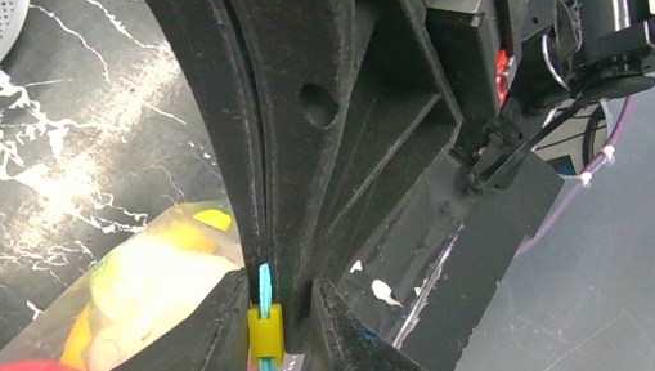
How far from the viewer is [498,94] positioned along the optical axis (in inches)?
5.80

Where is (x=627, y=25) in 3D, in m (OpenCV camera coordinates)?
(0.187, -0.100, 0.366)

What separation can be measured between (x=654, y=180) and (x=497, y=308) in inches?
8.49

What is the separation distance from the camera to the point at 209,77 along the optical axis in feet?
0.381

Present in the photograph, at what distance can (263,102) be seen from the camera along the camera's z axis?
0.368 ft

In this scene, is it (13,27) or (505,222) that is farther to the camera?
(505,222)

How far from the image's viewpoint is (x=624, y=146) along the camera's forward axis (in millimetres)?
540

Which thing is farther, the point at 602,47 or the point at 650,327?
the point at 650,327

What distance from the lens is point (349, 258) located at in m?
0.154

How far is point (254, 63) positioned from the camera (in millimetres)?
107

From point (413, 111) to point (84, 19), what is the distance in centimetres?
32.5

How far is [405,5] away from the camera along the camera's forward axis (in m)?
0.107

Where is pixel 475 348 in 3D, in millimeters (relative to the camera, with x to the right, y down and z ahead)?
(119, 131, 449)

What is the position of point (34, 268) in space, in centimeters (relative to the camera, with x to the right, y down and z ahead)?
(-19.1, 5.4, 34.5)

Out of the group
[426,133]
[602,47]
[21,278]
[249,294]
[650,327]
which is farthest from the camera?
[650,327]

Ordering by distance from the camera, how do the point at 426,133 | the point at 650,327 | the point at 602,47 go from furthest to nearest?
1. the point at 650,327
2. the point at 602,47
3. the point at 426,133

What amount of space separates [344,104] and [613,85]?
34.7 centimetres

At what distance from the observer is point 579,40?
15.50 inches

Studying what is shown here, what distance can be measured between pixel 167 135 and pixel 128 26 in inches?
3.27

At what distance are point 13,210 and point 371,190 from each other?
28.8cm

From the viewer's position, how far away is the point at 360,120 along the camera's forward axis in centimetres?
13.9

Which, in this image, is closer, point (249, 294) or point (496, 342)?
point (249, 294)

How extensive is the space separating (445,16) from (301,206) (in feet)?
0.160
